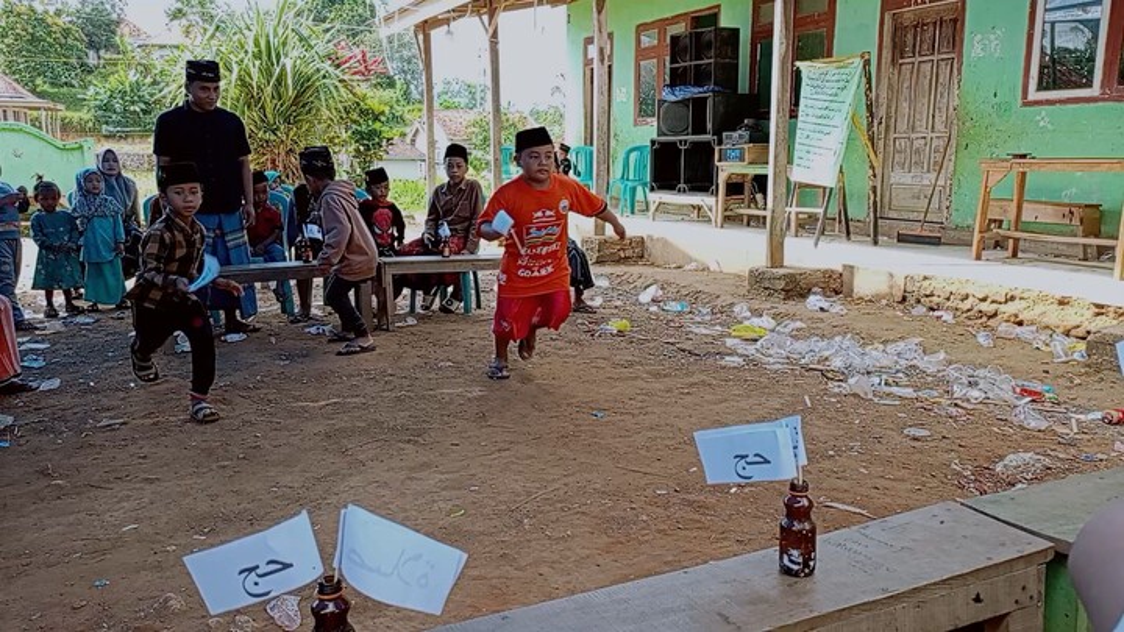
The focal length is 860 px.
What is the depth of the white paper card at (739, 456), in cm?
185.1
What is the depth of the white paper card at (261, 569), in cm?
147.2
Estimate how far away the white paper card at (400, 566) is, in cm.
144.4
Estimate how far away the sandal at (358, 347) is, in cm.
632.0
